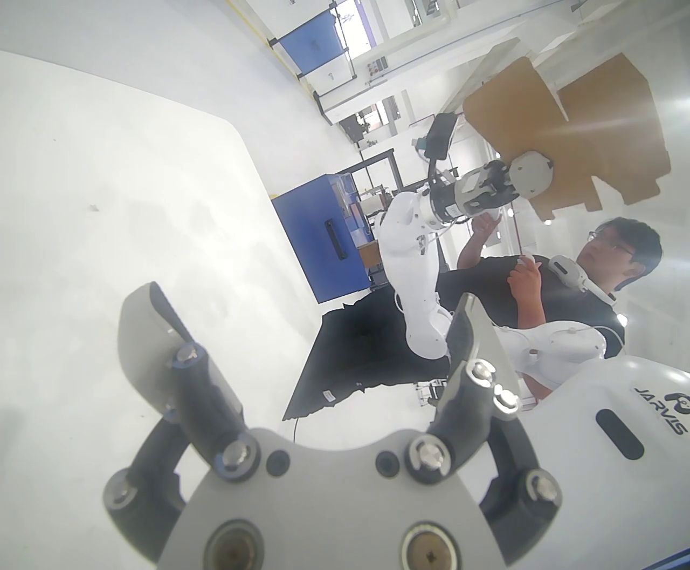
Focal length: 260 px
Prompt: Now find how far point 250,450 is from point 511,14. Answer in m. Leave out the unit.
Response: 7.21

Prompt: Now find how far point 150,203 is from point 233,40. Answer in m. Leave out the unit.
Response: 3.48

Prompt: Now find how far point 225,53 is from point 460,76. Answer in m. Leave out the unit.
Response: 6.19

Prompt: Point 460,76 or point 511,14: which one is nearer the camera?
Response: point 511,14

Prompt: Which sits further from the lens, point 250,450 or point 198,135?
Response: point 198,135

